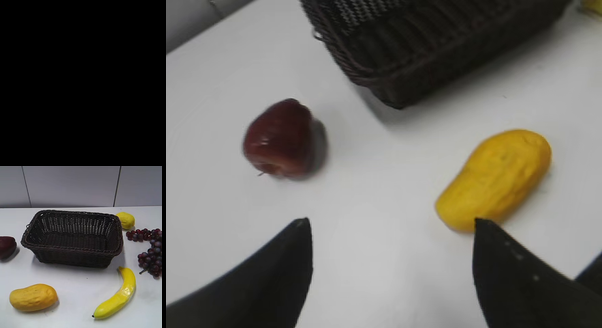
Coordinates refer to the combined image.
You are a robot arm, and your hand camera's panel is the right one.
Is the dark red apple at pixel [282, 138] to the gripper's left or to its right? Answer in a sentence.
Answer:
The dark red apple at pixel [282, 138] lies to the gripper's left.
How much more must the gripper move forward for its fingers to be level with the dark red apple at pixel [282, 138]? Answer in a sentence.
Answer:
The forward offset of the dark red apple at pixel [282, 138] from the gripper's fingertips along the approach axis is 20.6 cm.
